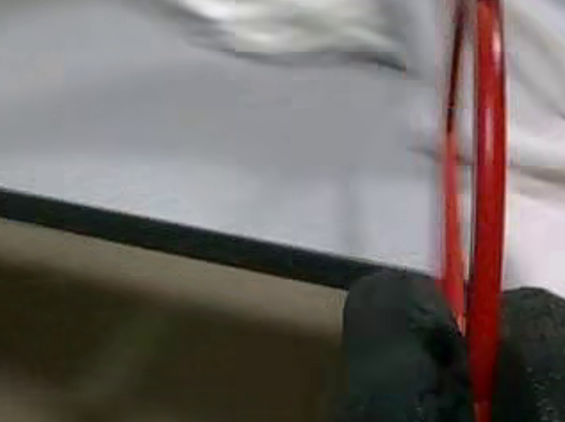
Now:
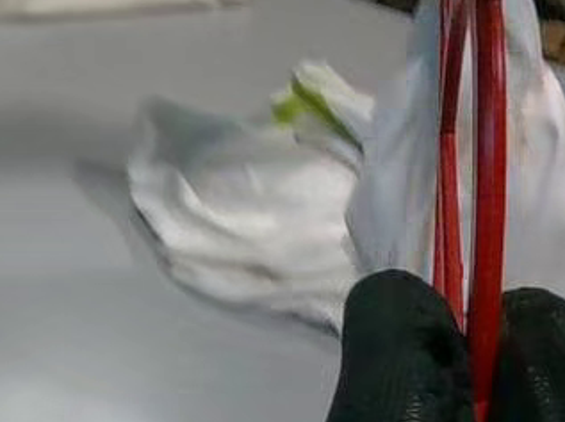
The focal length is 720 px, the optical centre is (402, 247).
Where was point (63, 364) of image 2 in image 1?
[144, 118]
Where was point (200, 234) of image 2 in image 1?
[238, 4]
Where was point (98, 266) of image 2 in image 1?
[155, 50]
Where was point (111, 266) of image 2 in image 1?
[166, 49]
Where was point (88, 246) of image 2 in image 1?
[141, 39]
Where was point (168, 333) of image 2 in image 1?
[231, 84]
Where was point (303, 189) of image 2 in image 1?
out of view
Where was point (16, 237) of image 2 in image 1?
[76, 43]
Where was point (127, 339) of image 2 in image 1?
[195, 94]
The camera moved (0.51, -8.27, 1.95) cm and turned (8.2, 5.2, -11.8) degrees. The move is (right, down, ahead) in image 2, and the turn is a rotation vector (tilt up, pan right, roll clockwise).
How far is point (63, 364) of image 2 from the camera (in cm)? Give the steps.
Match in image 1: (144, 118)
Lens distortion: small
Corrected for the turn = (144, 118) rotated by (-8.2, -5.2, 11.8) degrees = (96, 162)
Parallax in y = 162 - 364 = -202 px
Pixels from centre = 162 - 247 = -85 px
Depth = (focal length * move down - pixels from centre * move ahead) / parallax = (720 * (-8.27) - (-85) * 1.95) / (-202) = (-5954.4 - (-165.75)) / (-202) = -5788.65 / (-202) = 28.7 cm
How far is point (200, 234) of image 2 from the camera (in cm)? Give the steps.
Match in image 1: (238, 4)
Lens distortion: small
Corrected for the turn = (238, 4) rotated by (-8.2, -5.2, 11.8) degrees = (218, 76)
Parallax in y = 76 - 234 = -158 px
Pixels from centre = 76 - 247 = -171 px
Depth = (focal length * move down - pixels from centre * move ahead) / parallax = (720 * (-8.27) - (-171) * 1.95) / (-158) = (-5954.4 - (-333.45)) / (-158) = -5620.95 / (-158) = 35.6 cm
